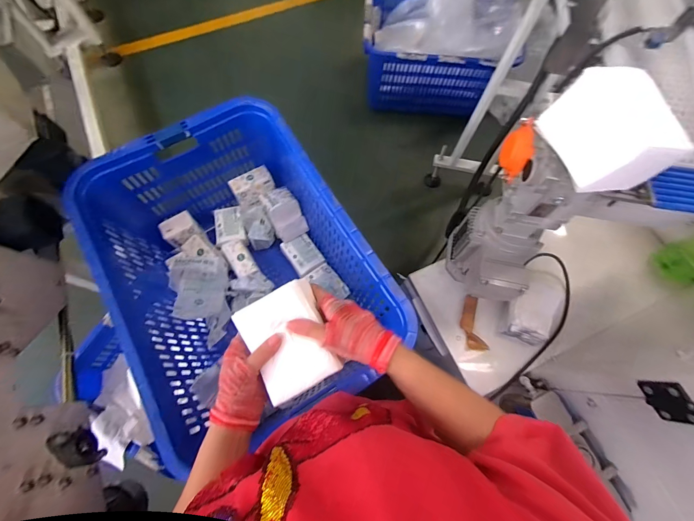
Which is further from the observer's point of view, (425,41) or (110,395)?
(425,41)

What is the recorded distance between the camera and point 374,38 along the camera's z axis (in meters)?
1.67

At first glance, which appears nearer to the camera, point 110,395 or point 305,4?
point 110,395

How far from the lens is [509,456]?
259 millimetres

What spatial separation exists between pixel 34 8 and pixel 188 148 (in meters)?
1.67

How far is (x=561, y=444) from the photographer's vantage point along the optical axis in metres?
0.28

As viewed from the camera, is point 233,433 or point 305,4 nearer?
point 233,433

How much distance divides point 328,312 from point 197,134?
0.63 m

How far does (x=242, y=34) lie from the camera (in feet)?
5.44

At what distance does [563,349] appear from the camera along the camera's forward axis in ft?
2.40

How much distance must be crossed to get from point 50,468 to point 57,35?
209.1 centimetres

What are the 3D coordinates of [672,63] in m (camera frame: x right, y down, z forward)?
(0.478, -0.289, 0.453)

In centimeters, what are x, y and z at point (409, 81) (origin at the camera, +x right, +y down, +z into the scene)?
(30.4, -87.5, 151.0)

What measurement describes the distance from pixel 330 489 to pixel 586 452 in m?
0.61

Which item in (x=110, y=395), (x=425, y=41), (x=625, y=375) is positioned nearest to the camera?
(x=625, y=375)

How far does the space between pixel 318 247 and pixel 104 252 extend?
53.4 centimetres

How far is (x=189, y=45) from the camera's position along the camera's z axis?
4.988 ft

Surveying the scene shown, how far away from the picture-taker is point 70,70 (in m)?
1.50

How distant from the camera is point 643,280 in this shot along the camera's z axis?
0.76 m

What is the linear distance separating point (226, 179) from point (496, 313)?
0.84 m

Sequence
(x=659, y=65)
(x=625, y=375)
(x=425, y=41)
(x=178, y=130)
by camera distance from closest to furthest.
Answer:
(x=659, y=65), (x=625, y=375), (x=178, y=130), (x=425, y=41)

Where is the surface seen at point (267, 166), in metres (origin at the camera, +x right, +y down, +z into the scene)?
(-0.242, -0.286, 0.939)

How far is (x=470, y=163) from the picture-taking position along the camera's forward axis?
132.6 cm
